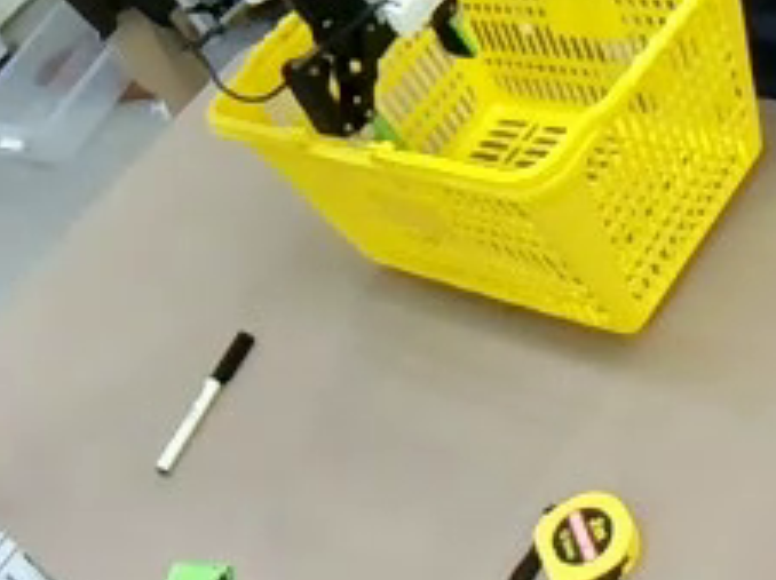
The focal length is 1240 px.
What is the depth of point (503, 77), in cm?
105.2
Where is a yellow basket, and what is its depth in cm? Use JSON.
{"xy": [554, 169], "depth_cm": 68.9}
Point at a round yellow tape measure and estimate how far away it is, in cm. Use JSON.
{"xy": [585, 547], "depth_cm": 70.4}
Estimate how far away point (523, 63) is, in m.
1.021
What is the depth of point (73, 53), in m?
3.620
